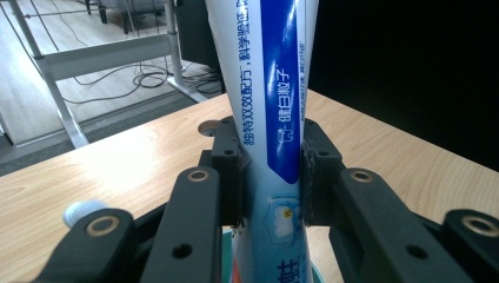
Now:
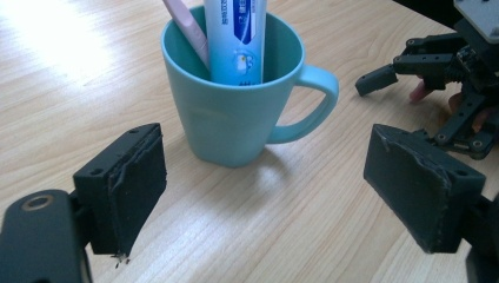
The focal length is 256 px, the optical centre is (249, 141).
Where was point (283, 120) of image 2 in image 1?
out of view
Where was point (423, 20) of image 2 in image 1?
[456, 160]
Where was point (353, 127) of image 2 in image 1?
out of view
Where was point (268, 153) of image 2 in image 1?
out of view
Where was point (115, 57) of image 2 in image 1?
hidden
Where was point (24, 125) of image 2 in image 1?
out of view
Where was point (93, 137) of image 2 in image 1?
out of view
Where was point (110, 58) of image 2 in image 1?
hidden
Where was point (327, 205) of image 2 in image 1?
out of view
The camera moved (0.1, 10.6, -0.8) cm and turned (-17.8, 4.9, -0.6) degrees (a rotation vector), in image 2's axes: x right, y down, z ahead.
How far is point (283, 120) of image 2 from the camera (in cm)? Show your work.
Match in image 1: out of view, so can't triangulate
Estimated depth ≈ 25.6 cm
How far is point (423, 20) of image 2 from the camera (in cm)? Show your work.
Match in image 1: (456, 160)
Lens distortion: small
Corrected for the turn = (456, 160) rotated by (17.8, -4.9, 0.6) degrees = (427, 83)
Shift in y = 83 - 20 = 63 px
Pixels from centre = 83 - 141 = -58 px
Depth = (focal length · move down - pixels from centre · move ahead) / shift = (256 · 10.6 - (-58) · (-0.8)) / 63 = (2713.6 - 46.4) / 63 = 2667.2 / 63 = 42.3 cm
